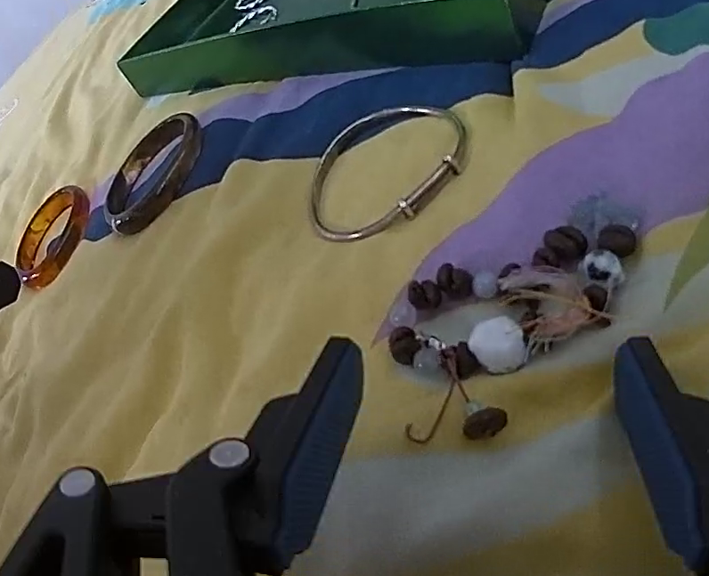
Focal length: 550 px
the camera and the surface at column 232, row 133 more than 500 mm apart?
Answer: No.
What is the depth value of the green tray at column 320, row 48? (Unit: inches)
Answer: Approx. 10.0 in.
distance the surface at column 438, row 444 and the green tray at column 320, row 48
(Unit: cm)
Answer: Approx. 20.3 cm.
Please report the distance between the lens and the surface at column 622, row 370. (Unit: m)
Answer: Approx. 0.102 m.
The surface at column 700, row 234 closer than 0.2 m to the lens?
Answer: Yes.
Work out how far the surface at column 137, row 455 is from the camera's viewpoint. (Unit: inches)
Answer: Approx. 7.6 in.
